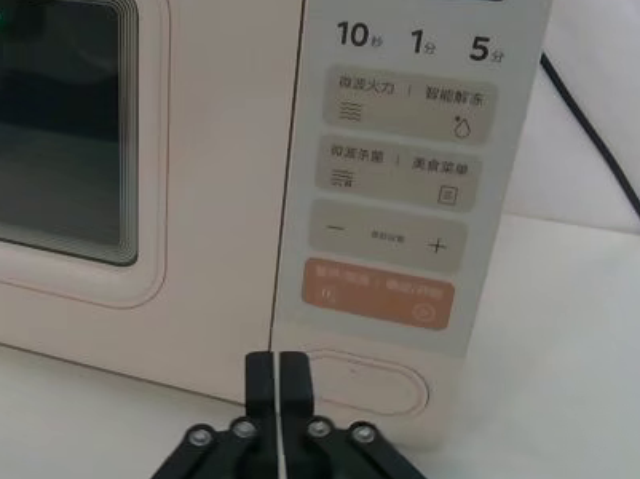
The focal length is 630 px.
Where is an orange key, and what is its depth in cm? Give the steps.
Position in the image: (377, 289)
Edges: (304, 279), (451, 309)
Size in the image = √((451 − 304)² + (309 − 279)²) = 150 px
Real size ≈ 5.8 cm
Distance from the camera = focal length × real size ÷ size in the image = 630 × 5.8 ÷ 150 = 24.4 cm
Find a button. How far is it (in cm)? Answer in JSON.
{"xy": [361, 379], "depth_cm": 26.5}
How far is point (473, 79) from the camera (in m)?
0.211
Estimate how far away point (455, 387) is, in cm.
25.6
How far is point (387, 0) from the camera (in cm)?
20.8
